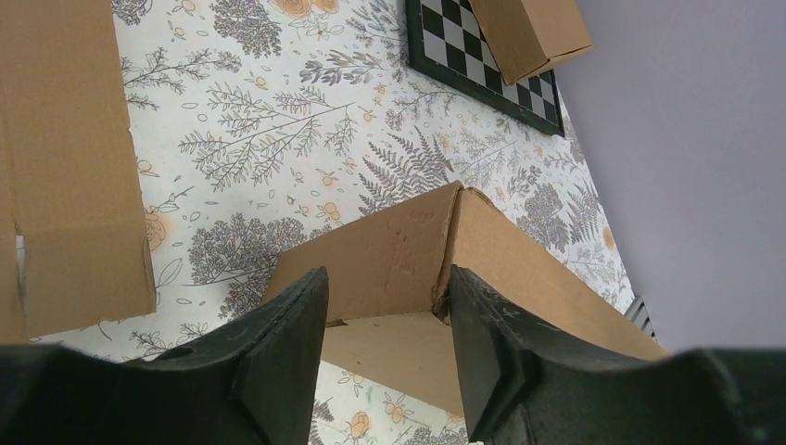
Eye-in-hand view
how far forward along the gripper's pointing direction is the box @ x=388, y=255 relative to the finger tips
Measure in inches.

It's 1.2 inches.

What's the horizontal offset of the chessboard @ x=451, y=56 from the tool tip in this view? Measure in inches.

2.7 inches right, roughly.

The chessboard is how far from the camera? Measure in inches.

Depth: 18.6 inches.

